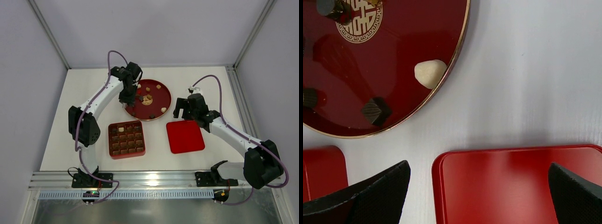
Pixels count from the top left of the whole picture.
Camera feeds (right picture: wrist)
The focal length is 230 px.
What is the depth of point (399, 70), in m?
0.26
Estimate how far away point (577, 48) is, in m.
0.22
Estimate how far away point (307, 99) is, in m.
0.29
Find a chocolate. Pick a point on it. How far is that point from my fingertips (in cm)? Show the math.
Where the fingertips would meet: at (478, 167), depth ≈ 14.9 cm
Chocolate: at (431, 72), depth ≈ 23.8 cm
Forward = object depth - fingertip depth = 23.8 - 14.9 = 8.9 cm
Right of the fingertips ≈ -5.0 cm
Down from the fingertips ≈ -8.8 cm
Distance = √(forward² + right² + down²) = √(8.9² + (-5.0)² + (-8.8)²) = 13.5 cm
